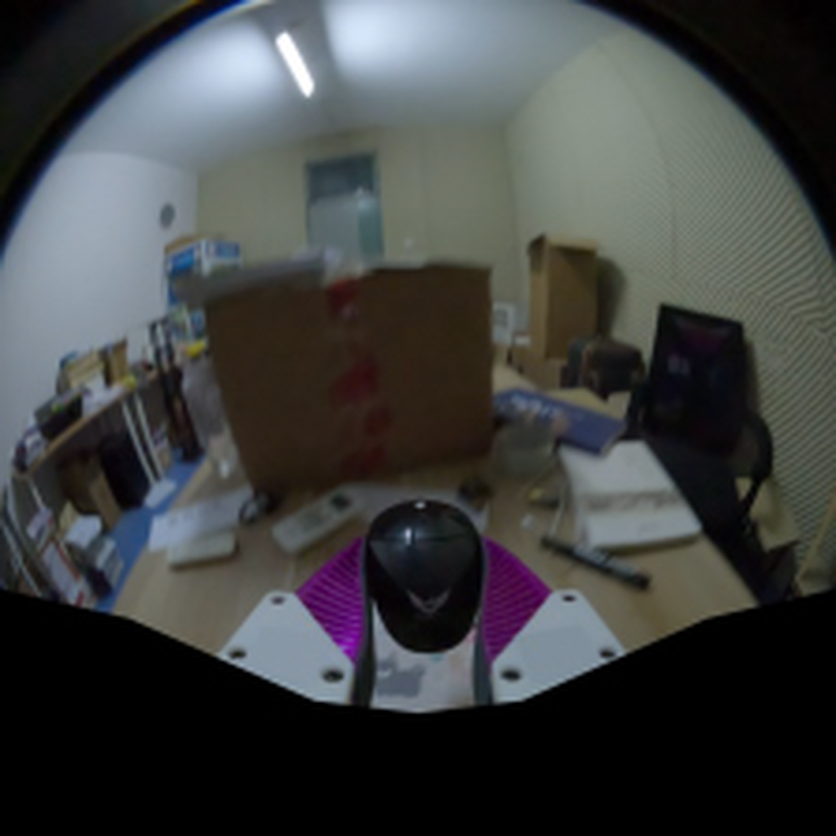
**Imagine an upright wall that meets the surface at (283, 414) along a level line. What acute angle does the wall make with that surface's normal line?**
90 degrees.

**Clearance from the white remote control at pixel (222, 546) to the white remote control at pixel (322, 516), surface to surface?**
2.2in.

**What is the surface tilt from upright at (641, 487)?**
88 degrees.

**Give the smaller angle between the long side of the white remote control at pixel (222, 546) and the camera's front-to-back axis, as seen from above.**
68 degrees.

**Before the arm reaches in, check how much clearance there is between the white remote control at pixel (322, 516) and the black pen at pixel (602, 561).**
9.4in.

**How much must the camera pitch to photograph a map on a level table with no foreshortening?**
65 degrees.

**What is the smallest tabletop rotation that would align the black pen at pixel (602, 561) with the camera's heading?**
41 degrees.

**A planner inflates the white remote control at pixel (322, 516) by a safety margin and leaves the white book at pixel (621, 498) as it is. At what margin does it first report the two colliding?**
11.1in.

